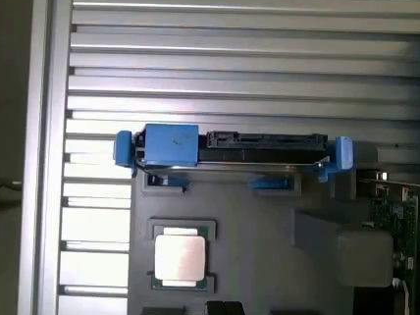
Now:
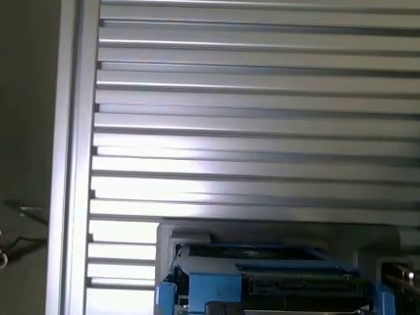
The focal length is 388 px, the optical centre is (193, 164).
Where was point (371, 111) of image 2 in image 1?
[348, 29]
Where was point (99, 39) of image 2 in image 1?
out of view
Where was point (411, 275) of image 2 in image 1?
[385, 175]
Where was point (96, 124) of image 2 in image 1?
[73, 45]
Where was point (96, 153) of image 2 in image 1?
[73, 74]
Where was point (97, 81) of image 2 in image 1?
[74, 3]
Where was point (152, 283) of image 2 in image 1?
[129, 202]
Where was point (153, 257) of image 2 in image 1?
[130, 176]
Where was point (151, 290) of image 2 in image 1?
[128, 210]
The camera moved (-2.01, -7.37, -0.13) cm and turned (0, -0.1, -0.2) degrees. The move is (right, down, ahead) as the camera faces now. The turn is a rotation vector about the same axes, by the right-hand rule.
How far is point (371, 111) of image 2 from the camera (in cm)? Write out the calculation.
In image 1: (348, 29)
Lens distortion: small
Without the rotation = (348, 29) rotated by (0, 0.1, 0.2) degrees = (349, 29)
Shift in y = 29 - 111 = -82 px
Pixels from centre = 29 - 164 = -135 px
Depth = (focal length * move down - pixels from centre * move ahead) / shift = (388 * (-7.37) - (-135) * (-0.13)) / (-82) = (-2859.56 - 17.55) / (-82) = -2877.11 / (-82) = 35.1 cm
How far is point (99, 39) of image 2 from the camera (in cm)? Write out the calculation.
In image 1: out of view, so can't triangulate
Estimated depth ~ 36.1 cm
